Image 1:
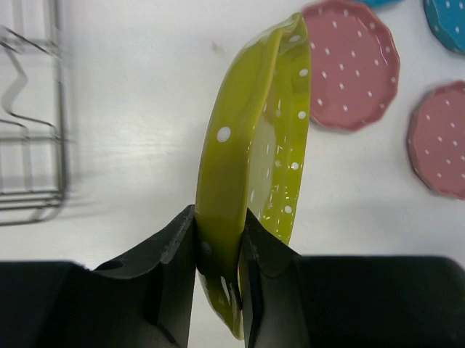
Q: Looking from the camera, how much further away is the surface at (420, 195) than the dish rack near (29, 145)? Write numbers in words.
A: Thirteen centimetres
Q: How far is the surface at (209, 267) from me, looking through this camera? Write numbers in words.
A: Twelve centimetres
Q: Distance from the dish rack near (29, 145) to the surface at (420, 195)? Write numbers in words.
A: Fifty-eight centimetres
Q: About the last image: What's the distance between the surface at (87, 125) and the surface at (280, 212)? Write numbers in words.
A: Twenty-six centimetres
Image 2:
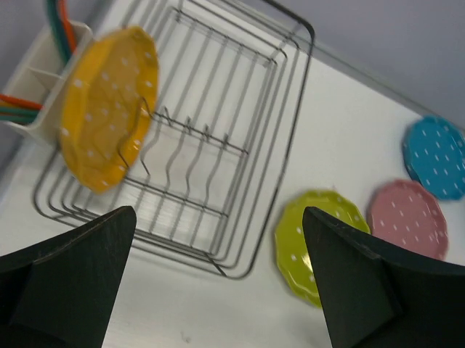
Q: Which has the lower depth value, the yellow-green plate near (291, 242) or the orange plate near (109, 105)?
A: The orange plate
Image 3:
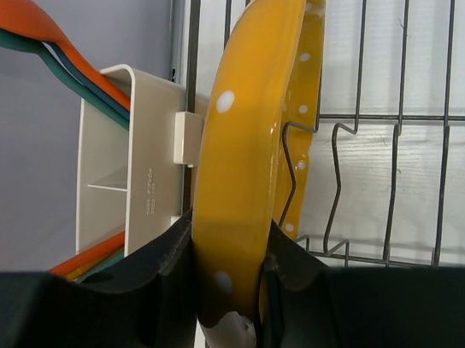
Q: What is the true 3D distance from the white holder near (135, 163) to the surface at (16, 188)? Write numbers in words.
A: Eight centimetres
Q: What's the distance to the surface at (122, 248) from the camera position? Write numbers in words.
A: Twenty centimetres
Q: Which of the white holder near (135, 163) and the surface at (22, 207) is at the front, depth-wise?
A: The white holder near (135, 163)
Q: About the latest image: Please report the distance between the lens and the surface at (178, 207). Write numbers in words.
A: Twenty centimetres
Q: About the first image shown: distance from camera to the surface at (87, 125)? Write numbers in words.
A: Thirty-five centimetres
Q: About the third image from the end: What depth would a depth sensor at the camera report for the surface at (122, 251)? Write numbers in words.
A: Thirty-six centimetres
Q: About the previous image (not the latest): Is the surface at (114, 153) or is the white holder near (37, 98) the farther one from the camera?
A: The surface at (114, 153)
